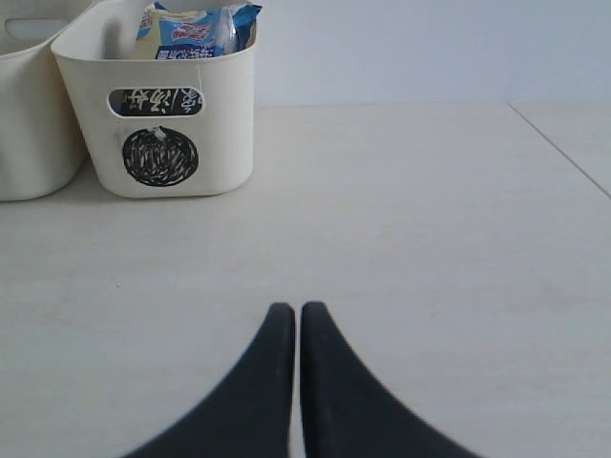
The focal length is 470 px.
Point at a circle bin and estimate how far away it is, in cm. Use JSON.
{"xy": [198, 153], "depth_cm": 43.7}
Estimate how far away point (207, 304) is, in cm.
35.4
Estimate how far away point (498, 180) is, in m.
0.51
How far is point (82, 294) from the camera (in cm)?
36.2
